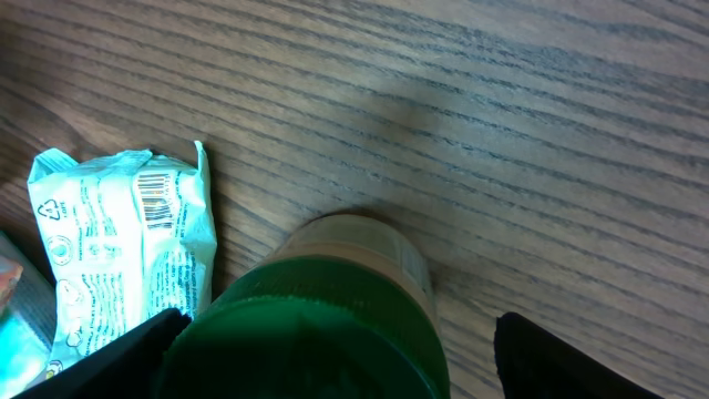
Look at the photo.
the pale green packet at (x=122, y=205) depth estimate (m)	0.142
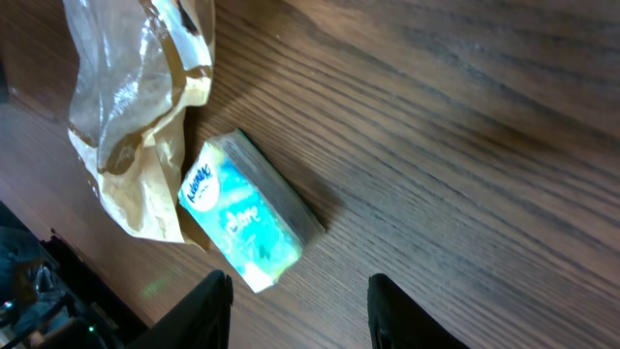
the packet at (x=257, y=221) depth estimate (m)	0.153
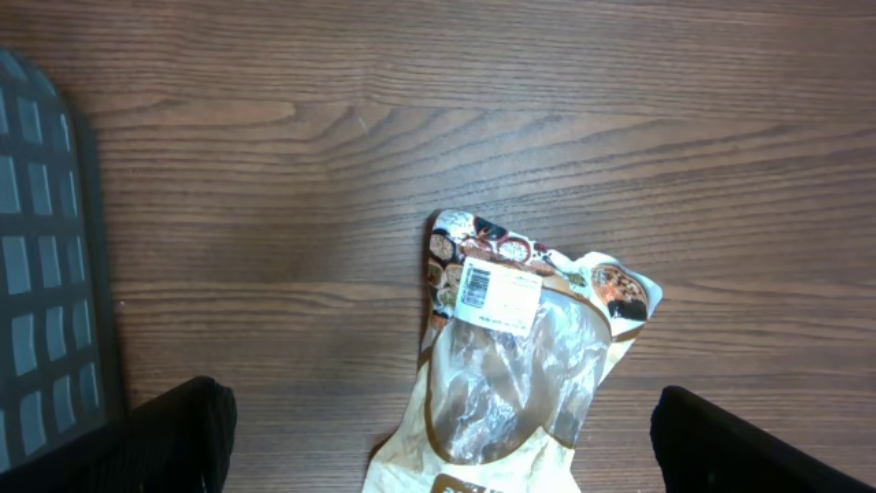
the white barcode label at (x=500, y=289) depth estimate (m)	0.271
